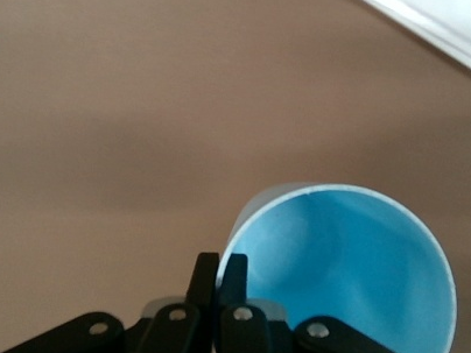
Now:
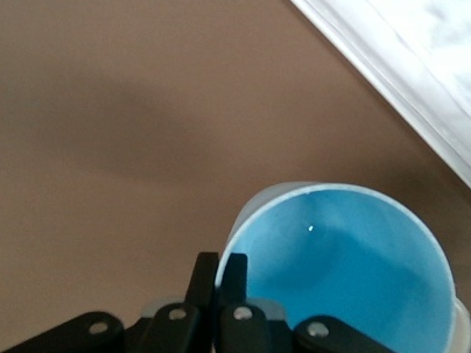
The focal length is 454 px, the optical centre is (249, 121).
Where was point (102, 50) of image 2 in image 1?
[300, 166]
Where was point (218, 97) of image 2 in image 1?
[422, 183]
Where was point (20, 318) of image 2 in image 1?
out of view
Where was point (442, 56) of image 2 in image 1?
out of view
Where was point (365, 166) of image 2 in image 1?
out of view
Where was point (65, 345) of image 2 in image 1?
on the gripper
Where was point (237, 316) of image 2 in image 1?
on the gripper
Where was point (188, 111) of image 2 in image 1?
hidden
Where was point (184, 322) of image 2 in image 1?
on the gripper
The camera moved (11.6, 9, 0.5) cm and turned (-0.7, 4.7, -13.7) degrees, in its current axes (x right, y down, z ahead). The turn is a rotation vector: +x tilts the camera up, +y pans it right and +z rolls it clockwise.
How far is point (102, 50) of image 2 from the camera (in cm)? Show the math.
Match in image 1: (300, 166)
Lens distortion: small
With the camera's turn undone = (300, 166) rotated by (0.7, -4.7, 13.7) degrees = (252, 167)
Disparity in x = 252 - 102 = 150 px
Pixels from centre = 252 - 249 = 3 px
Depth = (focal length * move right - pixels from centre * move ahead) / disparity = (454 * 11.6 - 3 * 0.5) / 150 = (5266.4 - 1.5) / 150 = 5264.9 / 150 = 35.1 cm
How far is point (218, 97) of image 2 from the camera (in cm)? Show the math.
Match in image 1: (422, 183)
Lens distortion: small
With the camera's turn undone = (422, 183) rotated by (0.7, -4.7, 13.7) degrees = (362, 210)
Disparity in x = 362 - 218 = 144 px
Pixels from centre = 362 - 249 = 113 px
Depth = (focal length * move right - pixels from centre * move ahead) / disparity = (454 * 11.6 - 113 * 0.5) / 144 = (5266.4 - 56.5) / 144 = 5209.9 / 144 = 36.2 cm
